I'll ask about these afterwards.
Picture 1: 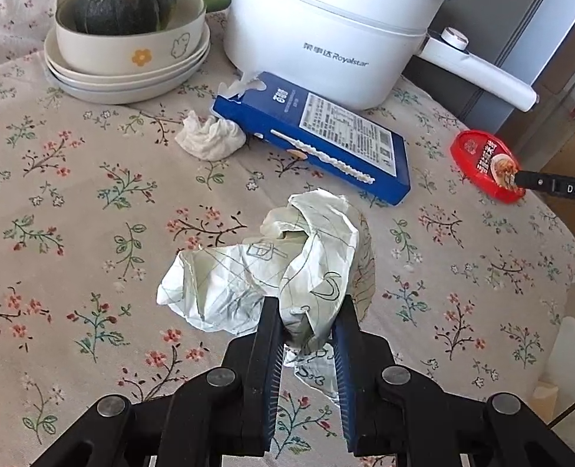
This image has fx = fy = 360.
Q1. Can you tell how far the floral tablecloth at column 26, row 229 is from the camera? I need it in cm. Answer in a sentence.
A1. The distance between the camera and the floral tablecloth at column 26, row 229 comes out to 20.7 cm.

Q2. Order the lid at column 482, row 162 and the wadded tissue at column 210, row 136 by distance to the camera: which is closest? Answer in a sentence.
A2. Of the lid at column 482, row 162 and the wadded tissue at column 210, row 136, the camera is closer to the wadded tissue.

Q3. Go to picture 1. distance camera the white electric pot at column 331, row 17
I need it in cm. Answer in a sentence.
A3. The z-distance from the camera to the white electric pot at column 331, row 17 is 27.6 cm.

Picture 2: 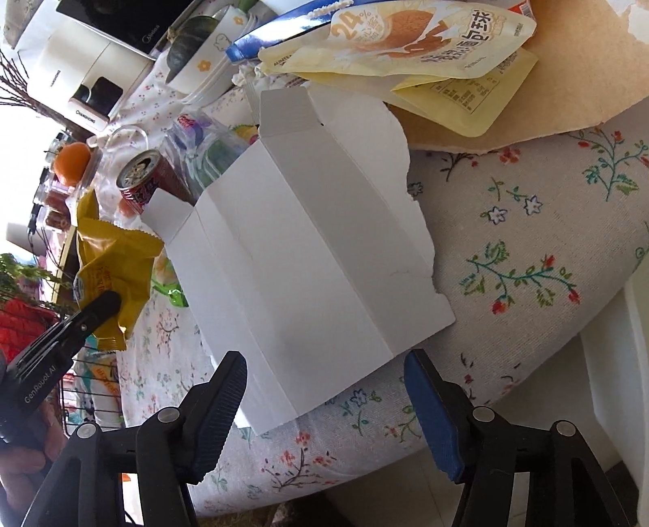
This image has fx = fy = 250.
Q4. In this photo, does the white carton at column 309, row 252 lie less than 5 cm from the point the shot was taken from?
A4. No.

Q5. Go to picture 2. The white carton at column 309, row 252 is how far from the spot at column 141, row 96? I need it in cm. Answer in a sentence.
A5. The actual distance between the spot at column 141, row 96 and the white carton at column 309, row 252 is close to 60.8 cm.

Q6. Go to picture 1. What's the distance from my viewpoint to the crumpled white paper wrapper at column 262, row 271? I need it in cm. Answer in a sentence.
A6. The crumpled white paper wrapper at column 262, row 271 appears at a camera distance of 12.6 cm.

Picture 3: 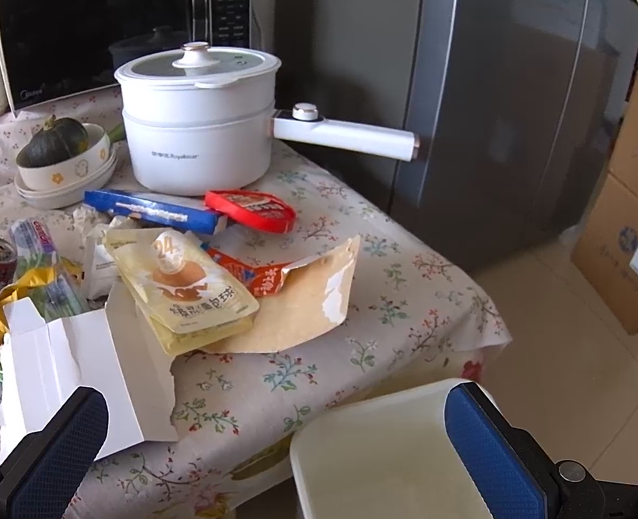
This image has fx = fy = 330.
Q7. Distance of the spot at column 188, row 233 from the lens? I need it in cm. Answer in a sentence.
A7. From the viewpoint of this photo, the spot at column 188, row 233 is 39.8 cm away.

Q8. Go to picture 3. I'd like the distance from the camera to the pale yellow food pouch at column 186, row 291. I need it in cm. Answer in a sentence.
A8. In camera coordinates, the pale yellow food pouch at column 186, row 291 has a depth of 31.6 cm.

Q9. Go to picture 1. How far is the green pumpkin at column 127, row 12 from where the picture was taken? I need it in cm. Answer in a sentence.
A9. The depth of the green pumpkin at column 127, row 12 is 24.3 cm.

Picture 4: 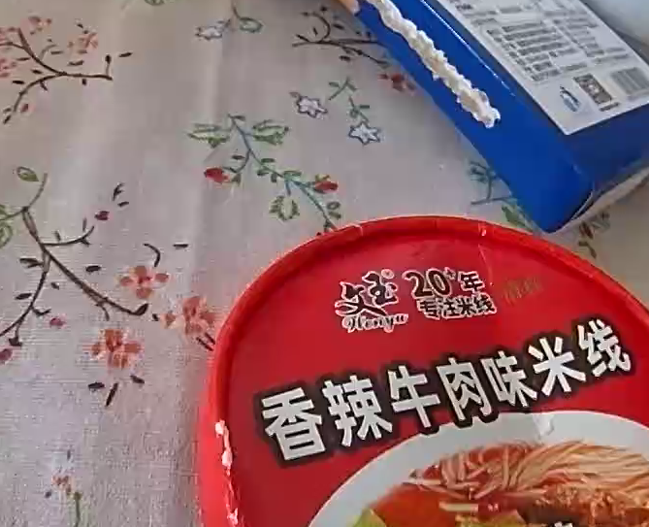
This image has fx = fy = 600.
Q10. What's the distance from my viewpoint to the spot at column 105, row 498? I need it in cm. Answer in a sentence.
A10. The distance from the camera to the spot at column 105, row 498 is 12.3 cm.

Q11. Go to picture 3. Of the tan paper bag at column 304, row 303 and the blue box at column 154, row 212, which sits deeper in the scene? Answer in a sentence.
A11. Comparing the blue box at column 154, row 212 and the tan paper bag at column 304, row 303, the more distant object is the blue box.

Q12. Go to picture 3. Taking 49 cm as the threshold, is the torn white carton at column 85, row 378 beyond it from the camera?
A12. No.

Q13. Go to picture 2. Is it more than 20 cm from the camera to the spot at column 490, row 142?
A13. No.

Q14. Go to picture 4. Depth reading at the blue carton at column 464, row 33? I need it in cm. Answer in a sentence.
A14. The z-distance from the camera to the blue carton at column 464, row 33 is 18.0 cm.

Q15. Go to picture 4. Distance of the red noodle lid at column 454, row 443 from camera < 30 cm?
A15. Yes.

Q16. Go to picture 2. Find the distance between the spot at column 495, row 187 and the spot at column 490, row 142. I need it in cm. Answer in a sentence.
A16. The 3D distance between the spot at column 495, row 187 and the spot at column 490, row 142 comes to 2.3 cm.

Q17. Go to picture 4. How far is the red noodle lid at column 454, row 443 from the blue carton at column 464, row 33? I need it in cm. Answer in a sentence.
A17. The 3D distance between the red noodle lid at column 454, row 443 and the blue carton at column 464, row 33 comes to 11.4 cm.

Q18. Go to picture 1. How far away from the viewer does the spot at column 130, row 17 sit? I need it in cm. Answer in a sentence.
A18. Relative to the camera, the spot at column 130, row 17 sits at a depth of 24.7 cm.

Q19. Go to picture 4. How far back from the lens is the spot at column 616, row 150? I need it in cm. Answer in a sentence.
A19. As far as I can tell, the spot at column 616, row 150 is 17.5 cm from the camera.

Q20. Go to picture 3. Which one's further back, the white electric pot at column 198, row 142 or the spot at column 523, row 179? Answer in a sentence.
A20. Seen from the camera, of the white electric pot at column 198, row 142 and the spot at column 523, row 179 the further one is the spot at column 523, row 179.

